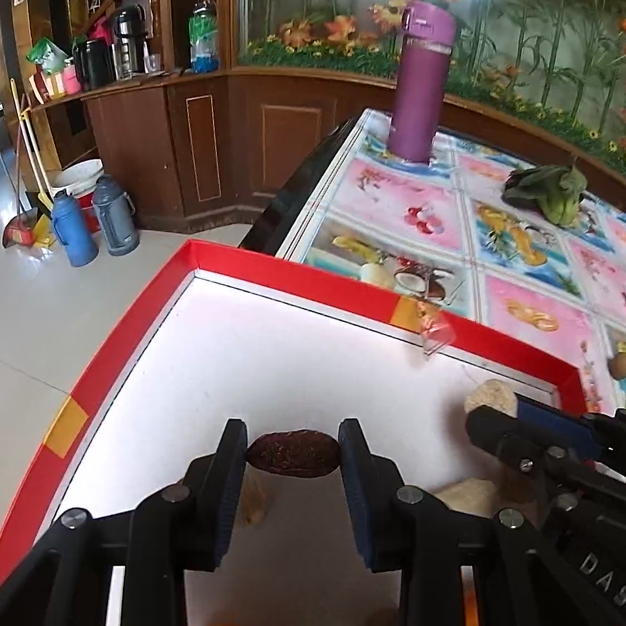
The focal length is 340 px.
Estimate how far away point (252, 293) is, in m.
0.203
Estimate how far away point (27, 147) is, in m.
1.137
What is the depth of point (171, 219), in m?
1.409
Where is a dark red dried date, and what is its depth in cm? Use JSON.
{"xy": [304, 453], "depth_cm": 11.1}
